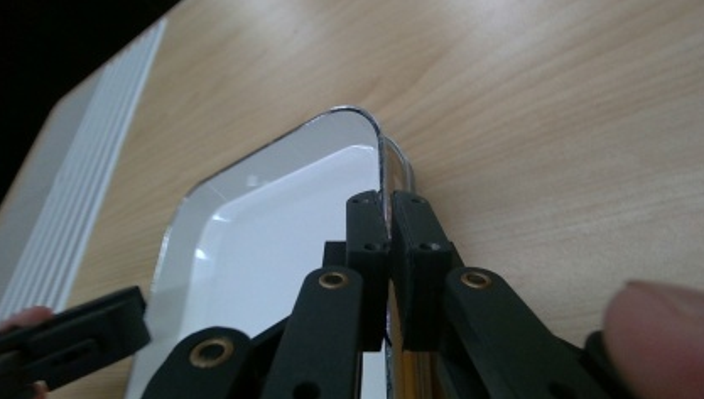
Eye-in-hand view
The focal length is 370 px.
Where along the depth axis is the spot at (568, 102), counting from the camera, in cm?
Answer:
14.8 cm.
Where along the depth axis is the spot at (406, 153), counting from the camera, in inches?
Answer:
7.2 in.
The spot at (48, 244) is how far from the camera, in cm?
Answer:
39.7 cm.
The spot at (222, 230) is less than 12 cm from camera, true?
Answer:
Nope.
